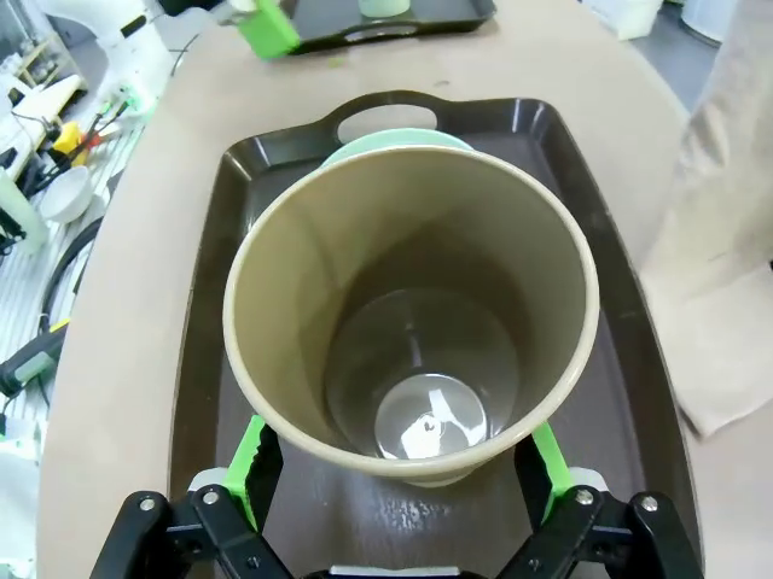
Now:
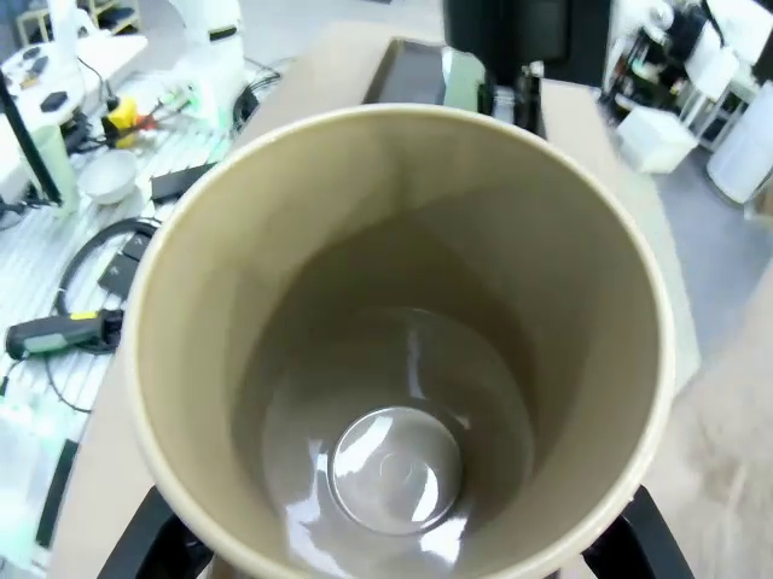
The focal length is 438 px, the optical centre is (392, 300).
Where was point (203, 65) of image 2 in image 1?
[128, 64]
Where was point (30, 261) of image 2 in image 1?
[15, 303]
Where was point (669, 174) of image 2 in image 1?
[647, 36]
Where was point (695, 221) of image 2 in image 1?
[690, 72]
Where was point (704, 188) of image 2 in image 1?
[686, 38]
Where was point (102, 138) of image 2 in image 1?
[54, 169]
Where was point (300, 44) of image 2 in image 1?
hidden
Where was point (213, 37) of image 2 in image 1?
[126, 33]
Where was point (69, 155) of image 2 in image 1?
[28, 197]
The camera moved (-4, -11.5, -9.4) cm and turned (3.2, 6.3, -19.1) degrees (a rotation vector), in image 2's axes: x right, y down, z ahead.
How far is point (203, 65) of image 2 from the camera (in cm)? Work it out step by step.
Match in image 1: (128, 64)
Lens distortion: too large to triangulate
Depth: about 71.0 cm
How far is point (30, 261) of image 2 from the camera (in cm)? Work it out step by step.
Match in image 1: (15, 303)
Lens distortion: too large to triangulate
Depth: about 56.6 cm
